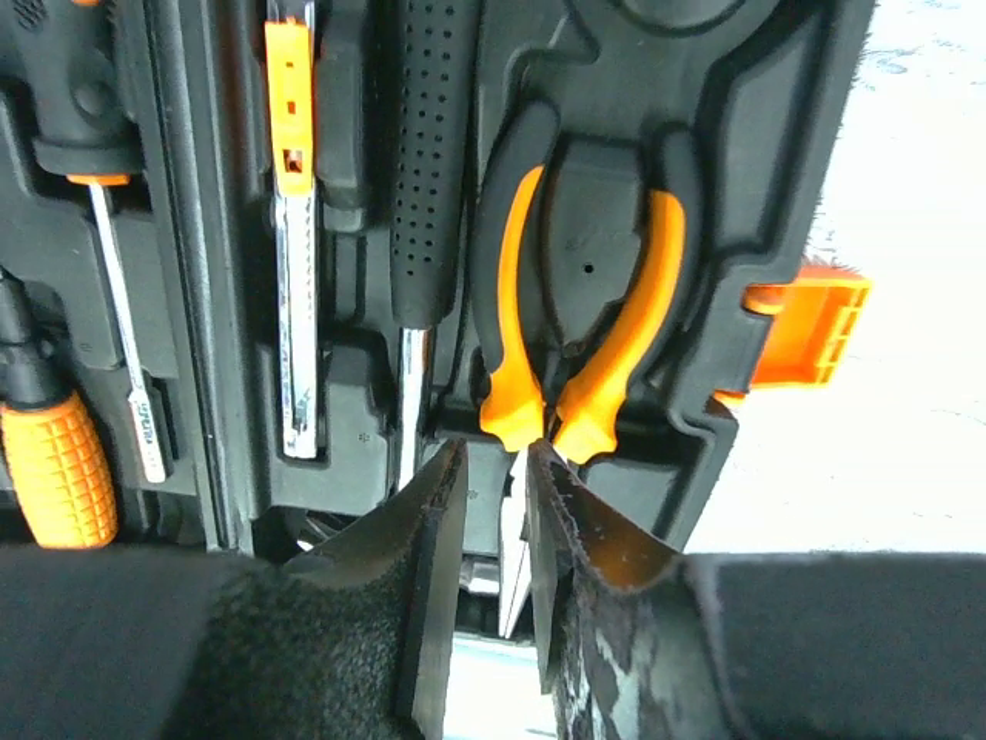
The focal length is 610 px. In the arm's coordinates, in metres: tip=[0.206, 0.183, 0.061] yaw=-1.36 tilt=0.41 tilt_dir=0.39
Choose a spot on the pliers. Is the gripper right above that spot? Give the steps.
Pliers: pixel (512, 412)
Going straight down, the gripper lands at: (504, 397)
Gap right in the picture ≈ 0.003 m
Gap up in the picture ≈ -0.004 m
Picture right, in the arm's axes = (cos(yaw), sin(yaw)) = (cos(-1.36), sin(-1.36)) = (0.209, -0.978)
Picture up, in the arm's axes = (-sin(yaw), cos(yaw)) = (0.978, 0.209)
Move = gap right × picture right + gap up × picture up = 0.003 × (0.209, -0.978) + (-0.004) × (0.978, 0.209) = (-0.003, -0.004) m
New position = tip + move = (0.206, 0.183) + (-0.003, -0.004) = (0.203, 0.179) m
Distance to move = √((-0.003)² + (-0.004)²) = 0.005 m
Lined up (within 0.02 m)? 0.005 < 0.02, so yes
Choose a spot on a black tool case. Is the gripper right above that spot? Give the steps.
Black tool case: pixel (751, 77)
Going straight down, the gripper lands at: (504, 397)
Gap right in the picture ≈ 0.057 m
Gap up in the picture ≈ 0.083 m
Picture right, in the arm's axes = (cos(yaw), sin(yaw)) = (cos(-1.36), sin(-1.36)) = (0.209, -0.978)
Picture up, in the arm's axes = (-sin(yaw), cos(yaw)) = (0.978, 0.209)
Move = gap right × picture right + gap up × picture up = 0.057 × (0.209, -0.978) + 0.083 × (0.978, 0.209) = (0.093, -0.038) m
New position = tip + move = (0.206, 0.183) + (0.093, -0.038) = (0.299, 0.145) m
Distance to move = √(0.093² + (-0.038)²) = 0.100 m
Lined up (within 0.02 m)? 0.100 ≥ 0.02, so no
